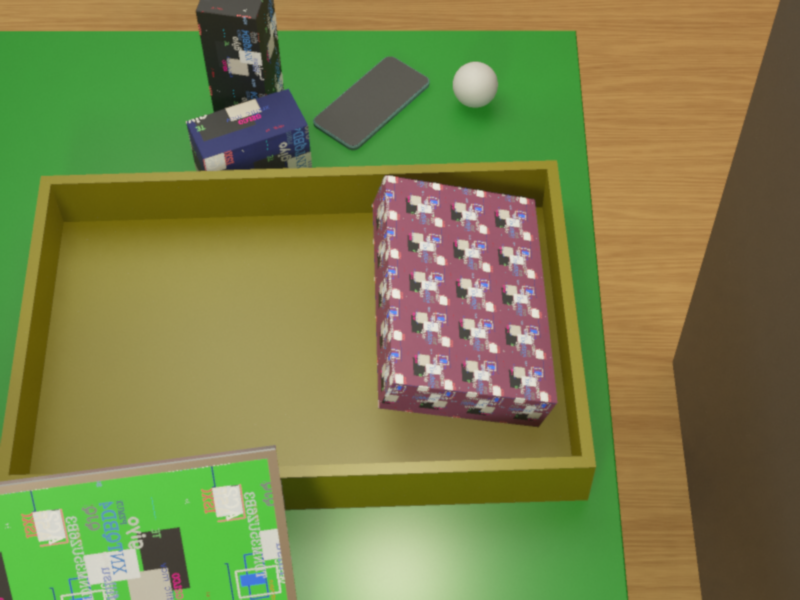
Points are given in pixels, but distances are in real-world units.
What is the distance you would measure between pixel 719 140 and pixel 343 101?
1.319m

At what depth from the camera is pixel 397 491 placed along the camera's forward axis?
1.390 metres

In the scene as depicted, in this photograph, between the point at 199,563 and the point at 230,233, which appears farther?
the point at 230,233

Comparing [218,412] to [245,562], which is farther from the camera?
[218,412]

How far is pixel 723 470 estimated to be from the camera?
82.68 inches

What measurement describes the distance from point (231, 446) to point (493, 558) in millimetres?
304

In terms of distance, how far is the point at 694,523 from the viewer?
2.317 metres

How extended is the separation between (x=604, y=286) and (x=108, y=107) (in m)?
1.186

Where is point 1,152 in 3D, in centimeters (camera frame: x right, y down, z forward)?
(-49.8, -18.4, 169.9)

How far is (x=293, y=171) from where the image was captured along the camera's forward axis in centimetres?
158.0

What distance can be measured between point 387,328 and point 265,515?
0.260m

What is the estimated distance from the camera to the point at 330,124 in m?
1.709

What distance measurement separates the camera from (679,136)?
2.831m

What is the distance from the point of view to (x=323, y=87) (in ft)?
5.762

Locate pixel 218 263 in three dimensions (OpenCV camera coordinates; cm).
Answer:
(-21.3, -4.3, 159.5)

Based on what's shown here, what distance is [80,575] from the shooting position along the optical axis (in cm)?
127.1
